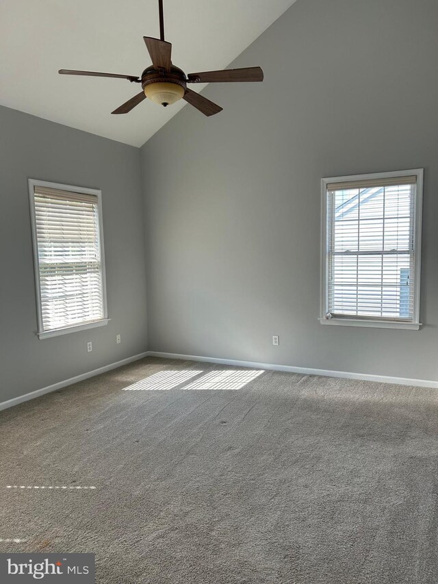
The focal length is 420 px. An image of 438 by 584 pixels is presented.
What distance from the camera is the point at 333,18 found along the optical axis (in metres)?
4.37

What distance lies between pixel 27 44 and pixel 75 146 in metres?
1.31

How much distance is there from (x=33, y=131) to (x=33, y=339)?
2066 millimetres

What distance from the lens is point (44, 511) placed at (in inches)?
95.3

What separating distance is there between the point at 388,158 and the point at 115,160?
3.15 metres

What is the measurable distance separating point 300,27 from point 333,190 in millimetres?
1790

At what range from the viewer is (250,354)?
521 cm

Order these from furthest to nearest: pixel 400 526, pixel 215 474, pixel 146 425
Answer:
pixel 146 425
pixel 215 474
pixel 400 526

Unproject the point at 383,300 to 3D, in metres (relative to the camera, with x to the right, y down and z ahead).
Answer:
(1.72, 0.09, 4.43)

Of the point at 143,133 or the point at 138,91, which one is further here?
the point at 143,133

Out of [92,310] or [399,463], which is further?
[92,310]

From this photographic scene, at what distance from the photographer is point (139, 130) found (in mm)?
5273

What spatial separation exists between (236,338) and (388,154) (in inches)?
105

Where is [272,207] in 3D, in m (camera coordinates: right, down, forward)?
(0.61, -0.97, 4.88)

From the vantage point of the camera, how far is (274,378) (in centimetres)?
473

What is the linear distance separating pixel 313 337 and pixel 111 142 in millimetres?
3369

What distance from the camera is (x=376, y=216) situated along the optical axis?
14.3 ft

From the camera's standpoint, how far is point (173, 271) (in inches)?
221

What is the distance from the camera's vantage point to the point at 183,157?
5.36 m

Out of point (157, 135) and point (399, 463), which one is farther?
point (157, 135)

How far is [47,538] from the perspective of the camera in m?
2.17

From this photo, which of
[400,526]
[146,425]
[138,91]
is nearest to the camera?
[400,526]

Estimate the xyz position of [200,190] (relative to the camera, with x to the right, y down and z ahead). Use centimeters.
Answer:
(-24, -127, 530)
